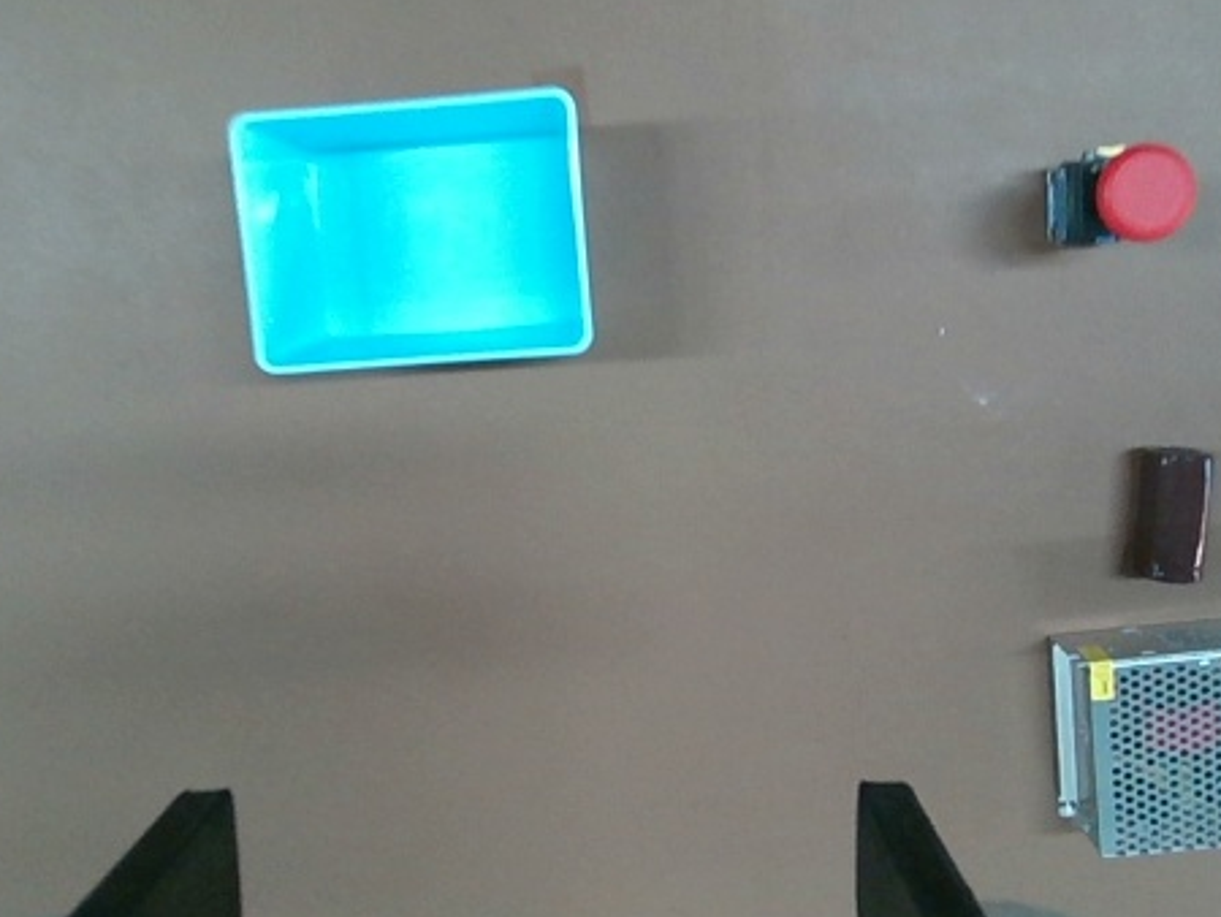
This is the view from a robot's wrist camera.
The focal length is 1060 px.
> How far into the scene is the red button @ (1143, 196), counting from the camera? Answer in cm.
About 41.9 cm from the camera.
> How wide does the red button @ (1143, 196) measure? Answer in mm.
My estimate is 38 mm.
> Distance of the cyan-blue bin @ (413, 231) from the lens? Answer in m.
0.512 m, roughly.
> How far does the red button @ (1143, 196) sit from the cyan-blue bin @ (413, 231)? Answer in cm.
It comes to 32.4 cm.
